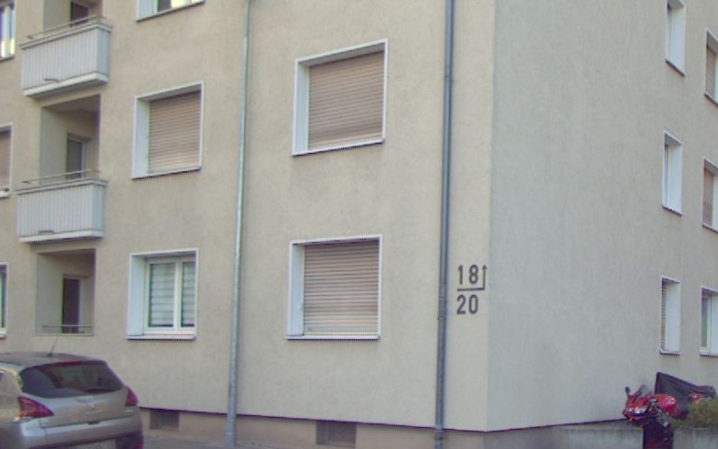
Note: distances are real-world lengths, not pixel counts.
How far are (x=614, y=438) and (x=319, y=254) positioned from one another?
523 centimetres

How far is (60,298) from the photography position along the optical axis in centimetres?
2276

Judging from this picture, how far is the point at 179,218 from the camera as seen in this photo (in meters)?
15.8

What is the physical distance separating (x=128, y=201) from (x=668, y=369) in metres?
10.1

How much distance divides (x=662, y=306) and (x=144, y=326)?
1017 cm

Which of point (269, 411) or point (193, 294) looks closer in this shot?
point (269, 411)

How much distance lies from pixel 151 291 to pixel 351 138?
213 inches

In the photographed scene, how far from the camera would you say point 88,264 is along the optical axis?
1725 centimetres

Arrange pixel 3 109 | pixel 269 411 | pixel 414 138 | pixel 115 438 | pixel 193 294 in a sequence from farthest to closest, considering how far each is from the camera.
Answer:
pixel 3 109 → pixel 193 294 → pixel 269 411 → pixel 414 138 → pixel 115 438

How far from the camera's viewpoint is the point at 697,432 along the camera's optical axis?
1273 centimetres

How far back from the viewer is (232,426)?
48.1 ft

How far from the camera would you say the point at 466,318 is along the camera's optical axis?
1204 cm

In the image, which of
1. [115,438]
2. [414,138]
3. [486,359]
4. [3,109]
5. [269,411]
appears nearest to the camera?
[115,438]

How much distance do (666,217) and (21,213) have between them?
1265cm

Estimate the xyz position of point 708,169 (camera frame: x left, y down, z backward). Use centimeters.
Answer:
(-827, -128, -2101)

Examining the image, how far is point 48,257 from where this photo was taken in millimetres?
18819

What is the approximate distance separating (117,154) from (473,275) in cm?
793

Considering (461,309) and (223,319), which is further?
(223,319)

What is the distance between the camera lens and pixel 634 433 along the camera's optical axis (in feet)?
40.6

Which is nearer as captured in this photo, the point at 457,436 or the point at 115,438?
the point at 115,438

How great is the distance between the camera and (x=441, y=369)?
39.9ft

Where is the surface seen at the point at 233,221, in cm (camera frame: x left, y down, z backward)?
(196, -3, -1474)

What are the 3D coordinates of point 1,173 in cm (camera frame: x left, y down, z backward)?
(717, -92, -1936)
